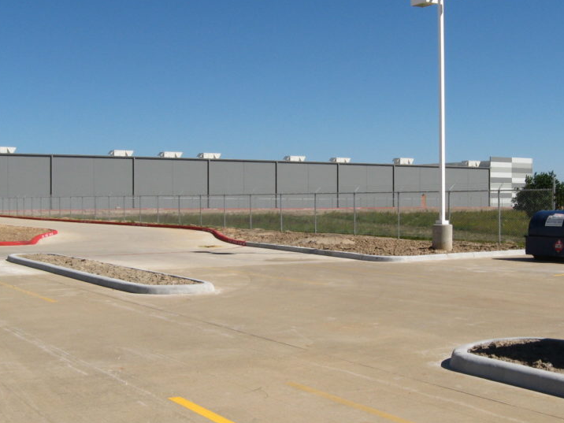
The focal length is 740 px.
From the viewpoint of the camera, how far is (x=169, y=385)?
711 cm

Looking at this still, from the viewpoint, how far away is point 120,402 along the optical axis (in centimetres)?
652

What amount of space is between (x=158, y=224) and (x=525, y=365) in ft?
118

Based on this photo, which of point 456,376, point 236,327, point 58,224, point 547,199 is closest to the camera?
point 456,376

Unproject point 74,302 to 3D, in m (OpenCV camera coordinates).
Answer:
(-3.50, 1.53, 12.71)

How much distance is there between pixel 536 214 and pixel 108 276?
39.2ft

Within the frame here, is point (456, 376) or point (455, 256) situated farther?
point (455, 256)

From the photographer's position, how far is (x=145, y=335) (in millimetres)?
9627

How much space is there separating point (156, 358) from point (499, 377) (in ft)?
12.2

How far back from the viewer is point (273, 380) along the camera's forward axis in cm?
722

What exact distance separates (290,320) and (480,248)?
13809mm

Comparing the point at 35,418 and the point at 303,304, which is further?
the point at 303,304

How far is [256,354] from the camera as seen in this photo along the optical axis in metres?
8.41

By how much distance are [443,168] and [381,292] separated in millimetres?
10306

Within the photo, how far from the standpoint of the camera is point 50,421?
5996 millimetres

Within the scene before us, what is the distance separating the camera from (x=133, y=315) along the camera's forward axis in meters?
11.3

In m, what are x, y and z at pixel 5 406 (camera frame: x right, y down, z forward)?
(-2.36, 1.67, 6.48)

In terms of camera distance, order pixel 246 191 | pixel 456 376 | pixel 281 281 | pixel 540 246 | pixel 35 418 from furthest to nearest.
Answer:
1. pixel 246 191
2. pixel 540 246
3. pixel 281 281
4. pixel 456 376
5. pixel 35 418

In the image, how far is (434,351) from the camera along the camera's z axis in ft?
27.8

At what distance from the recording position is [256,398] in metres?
6.57

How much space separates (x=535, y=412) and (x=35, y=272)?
14214 mm

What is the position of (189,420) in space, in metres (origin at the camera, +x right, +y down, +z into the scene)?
(-0.74, 1.68, 5.98)

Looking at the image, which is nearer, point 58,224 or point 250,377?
point 250,377
